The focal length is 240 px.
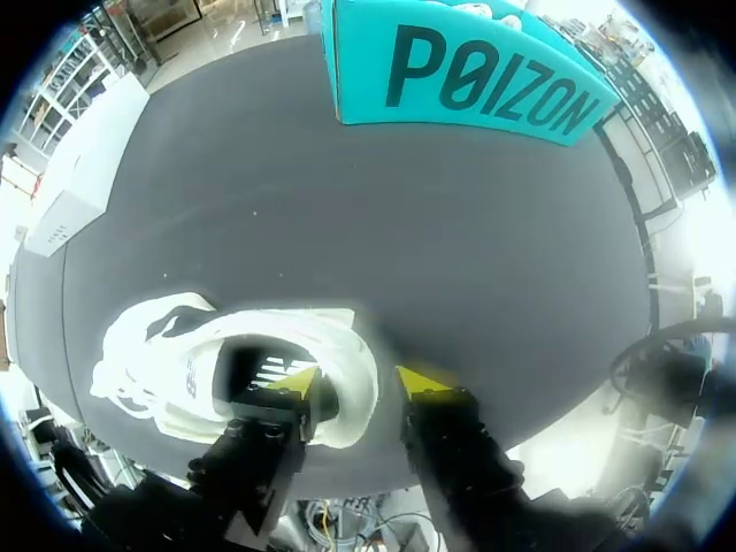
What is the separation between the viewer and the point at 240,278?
0.683 ft

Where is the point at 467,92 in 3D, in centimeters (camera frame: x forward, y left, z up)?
(18.5, -11.5, 20.1)

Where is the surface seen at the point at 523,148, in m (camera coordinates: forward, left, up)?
(0.244, -0.226, 0.181)

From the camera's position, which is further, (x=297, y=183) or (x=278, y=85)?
(x=278, y=85)

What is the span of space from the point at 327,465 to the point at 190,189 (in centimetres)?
33.5

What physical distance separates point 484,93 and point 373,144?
14.6 cm

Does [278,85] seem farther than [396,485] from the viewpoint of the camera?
Yes

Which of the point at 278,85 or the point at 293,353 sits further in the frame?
the point at 278,85

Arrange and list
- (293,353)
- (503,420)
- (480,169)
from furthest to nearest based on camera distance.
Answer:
(480,169)
(503,420)
(293,353)

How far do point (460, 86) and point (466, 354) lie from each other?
27.4cm

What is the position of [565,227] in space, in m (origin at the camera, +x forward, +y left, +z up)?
(0.231, -0.271, 0.069)

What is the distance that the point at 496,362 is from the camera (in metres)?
0.206

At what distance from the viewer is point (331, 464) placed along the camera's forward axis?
187 millimetres

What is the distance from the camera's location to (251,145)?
0.751 ft

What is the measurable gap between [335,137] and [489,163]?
0.181m

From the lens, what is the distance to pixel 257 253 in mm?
212

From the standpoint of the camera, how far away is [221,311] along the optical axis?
20.3 cm

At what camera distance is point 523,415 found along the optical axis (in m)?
0.198

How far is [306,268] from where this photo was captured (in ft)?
0.695

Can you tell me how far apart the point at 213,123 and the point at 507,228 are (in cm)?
39.2

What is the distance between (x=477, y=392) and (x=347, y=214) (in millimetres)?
215

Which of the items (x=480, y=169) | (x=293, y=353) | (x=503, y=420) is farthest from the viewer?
(x=480, y=169)

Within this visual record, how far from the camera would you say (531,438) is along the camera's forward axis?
0.194 meters
